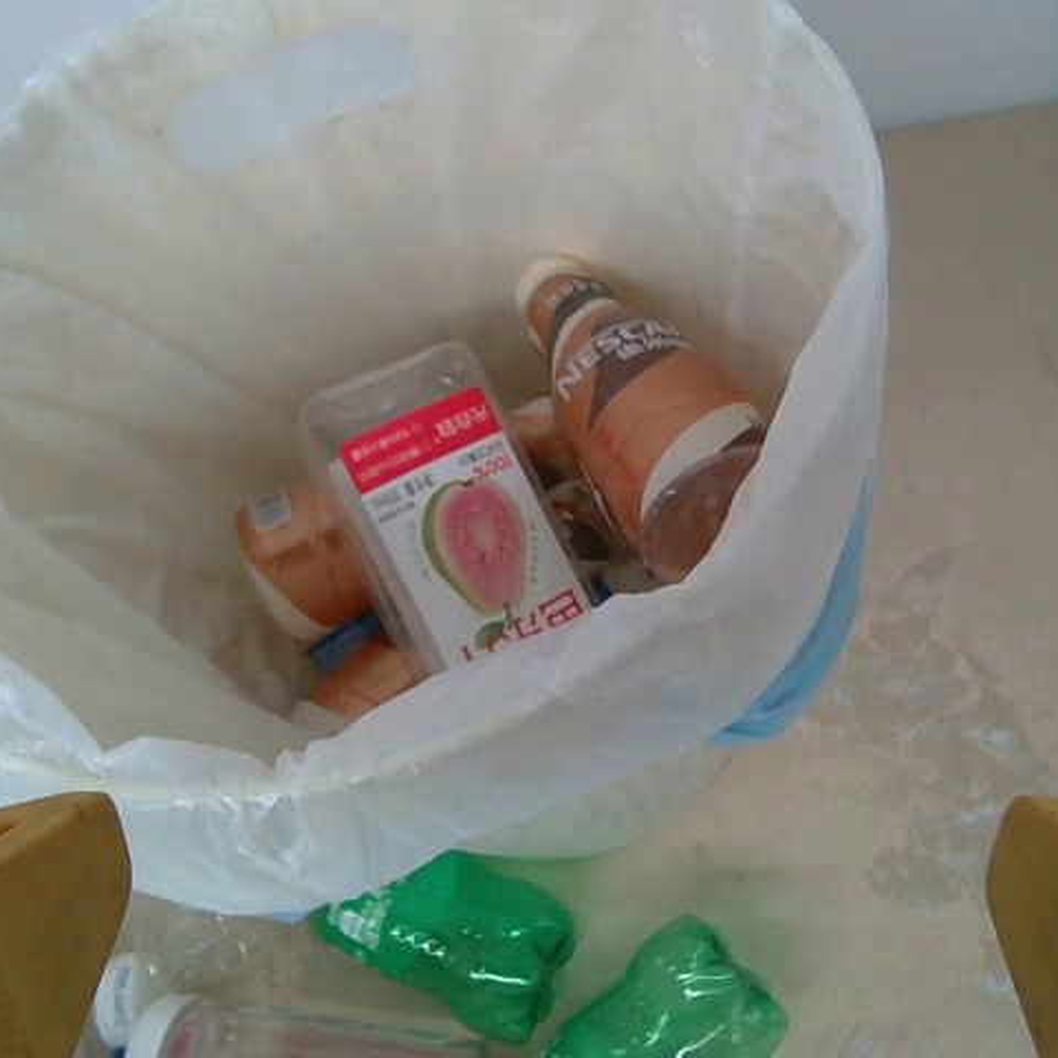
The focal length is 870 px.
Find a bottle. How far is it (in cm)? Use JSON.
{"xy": [666, 435], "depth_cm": 24.5}
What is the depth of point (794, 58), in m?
0.207
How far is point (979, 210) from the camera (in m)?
0.540
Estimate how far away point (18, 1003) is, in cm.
7.8
